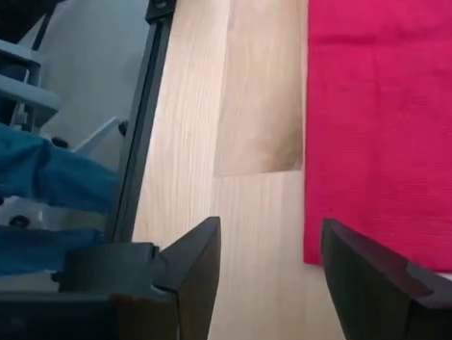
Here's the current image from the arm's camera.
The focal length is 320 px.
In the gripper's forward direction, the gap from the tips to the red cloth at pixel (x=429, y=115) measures 42 mm.
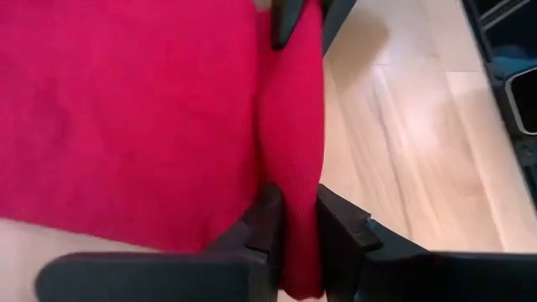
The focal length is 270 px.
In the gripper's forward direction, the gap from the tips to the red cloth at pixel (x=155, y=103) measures 27 mm.
